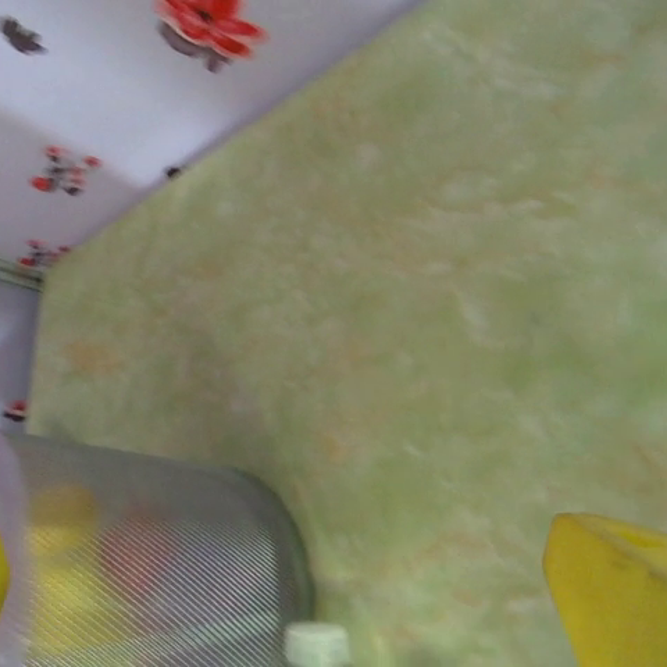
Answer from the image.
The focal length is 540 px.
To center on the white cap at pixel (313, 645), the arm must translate right.
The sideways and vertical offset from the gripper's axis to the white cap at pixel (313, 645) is 3.0 cm to the right and 25.2 cm down.
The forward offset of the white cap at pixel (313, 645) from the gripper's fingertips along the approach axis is 15.9 cm.
